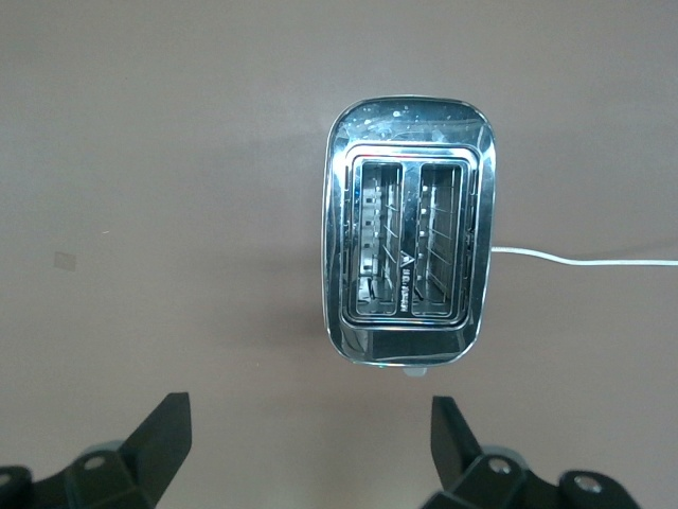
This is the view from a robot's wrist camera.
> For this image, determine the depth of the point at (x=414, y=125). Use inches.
~14.0in
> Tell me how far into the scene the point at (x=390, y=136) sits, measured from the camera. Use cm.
~35.6cm
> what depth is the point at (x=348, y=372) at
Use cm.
~59.0cm
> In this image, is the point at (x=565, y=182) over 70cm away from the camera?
no
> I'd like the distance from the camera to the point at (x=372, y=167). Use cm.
~37.7cm
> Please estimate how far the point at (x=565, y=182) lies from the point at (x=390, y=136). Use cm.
~31.7cm
